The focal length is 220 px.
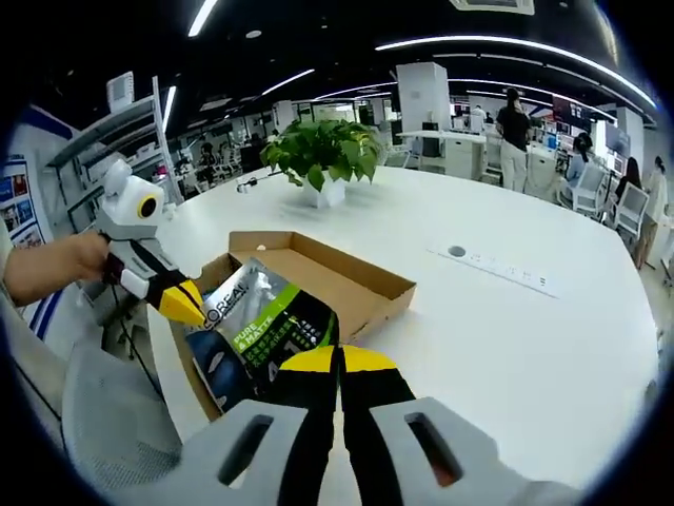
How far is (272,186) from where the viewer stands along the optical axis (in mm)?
1114

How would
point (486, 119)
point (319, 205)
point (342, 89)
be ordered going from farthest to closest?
point (342, 89)
point (486, 119)
point (319, 205)

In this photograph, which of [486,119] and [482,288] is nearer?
[482,288]

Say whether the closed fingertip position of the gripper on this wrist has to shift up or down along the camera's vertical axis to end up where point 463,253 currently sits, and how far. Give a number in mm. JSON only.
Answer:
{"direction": "up", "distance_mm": 47}

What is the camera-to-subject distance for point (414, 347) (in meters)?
0.272

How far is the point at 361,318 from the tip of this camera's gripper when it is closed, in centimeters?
14.0

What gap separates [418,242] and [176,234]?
94.9 centimetres

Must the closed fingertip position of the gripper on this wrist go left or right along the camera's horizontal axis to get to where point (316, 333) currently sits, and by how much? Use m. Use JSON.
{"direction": "left", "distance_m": 0.027}

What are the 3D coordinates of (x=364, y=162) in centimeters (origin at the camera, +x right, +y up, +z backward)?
(7.8, 25.4, -61.4)

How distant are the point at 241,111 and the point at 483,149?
20.667ft

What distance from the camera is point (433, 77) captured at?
364.4cm

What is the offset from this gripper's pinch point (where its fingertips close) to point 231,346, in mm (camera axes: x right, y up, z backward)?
(-103, -28, -34)

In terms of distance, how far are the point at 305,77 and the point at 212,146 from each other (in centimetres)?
320.5

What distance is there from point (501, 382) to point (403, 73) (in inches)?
239.06

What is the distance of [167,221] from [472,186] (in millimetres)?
1551

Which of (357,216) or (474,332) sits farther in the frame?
(357,216)

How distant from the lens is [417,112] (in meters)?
4.420

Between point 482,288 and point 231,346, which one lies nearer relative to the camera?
point 231,346

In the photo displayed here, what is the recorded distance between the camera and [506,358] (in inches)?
8.43

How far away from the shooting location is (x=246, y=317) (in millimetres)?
174

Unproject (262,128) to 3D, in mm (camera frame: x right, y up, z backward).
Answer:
(-2270, 3652, -5693)

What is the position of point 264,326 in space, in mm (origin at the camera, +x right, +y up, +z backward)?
(-58, -61, -163)

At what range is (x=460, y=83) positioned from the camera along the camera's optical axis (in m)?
4.094

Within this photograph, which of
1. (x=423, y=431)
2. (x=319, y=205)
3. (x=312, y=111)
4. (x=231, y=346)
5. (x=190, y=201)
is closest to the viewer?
(x=423, y=431)

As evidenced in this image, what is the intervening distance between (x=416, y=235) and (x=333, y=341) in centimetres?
41.9

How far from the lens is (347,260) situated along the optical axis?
390 millimetres

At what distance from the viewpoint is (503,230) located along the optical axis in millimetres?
469
